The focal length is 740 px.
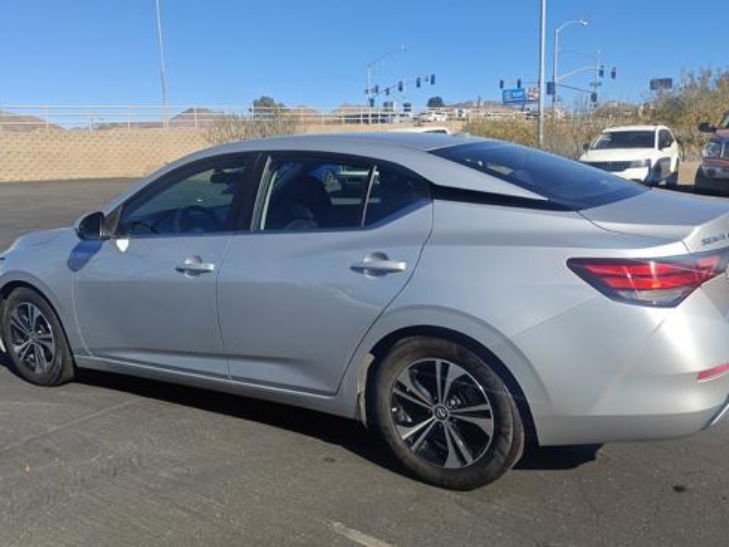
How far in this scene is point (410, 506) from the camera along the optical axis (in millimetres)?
3314

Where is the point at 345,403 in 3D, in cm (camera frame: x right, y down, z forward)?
(-9, 63, 362)

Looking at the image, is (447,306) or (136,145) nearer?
(447,306)

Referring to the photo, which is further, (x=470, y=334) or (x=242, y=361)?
(x=242, y=361)

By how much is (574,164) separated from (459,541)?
2.18m

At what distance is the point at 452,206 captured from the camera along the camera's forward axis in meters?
3.37

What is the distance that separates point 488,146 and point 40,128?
3199cm

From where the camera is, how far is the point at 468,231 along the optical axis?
3.28 metres

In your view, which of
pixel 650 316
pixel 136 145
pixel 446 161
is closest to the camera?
pixel 650 316

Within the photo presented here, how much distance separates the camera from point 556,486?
3.48 m

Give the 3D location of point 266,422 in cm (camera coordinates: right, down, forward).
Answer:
(-57, 86, 428)

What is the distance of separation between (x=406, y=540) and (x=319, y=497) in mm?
531

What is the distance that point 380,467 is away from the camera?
3.69m

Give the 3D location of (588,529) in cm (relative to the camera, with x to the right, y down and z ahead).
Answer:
(94, 108, 311)

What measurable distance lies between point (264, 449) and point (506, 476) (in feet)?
4.13

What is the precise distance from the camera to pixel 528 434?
324 cm

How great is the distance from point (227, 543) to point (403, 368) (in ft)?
3.47

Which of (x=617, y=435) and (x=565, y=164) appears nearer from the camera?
(x=617, y=435)

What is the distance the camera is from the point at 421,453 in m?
3.47

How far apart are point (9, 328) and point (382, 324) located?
2.97 metres

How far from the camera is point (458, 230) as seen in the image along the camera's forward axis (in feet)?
10.8

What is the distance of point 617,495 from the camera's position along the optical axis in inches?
133

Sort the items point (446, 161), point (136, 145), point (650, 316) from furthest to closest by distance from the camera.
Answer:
point (136, 145) → point (446, 161) → point (650, 316)
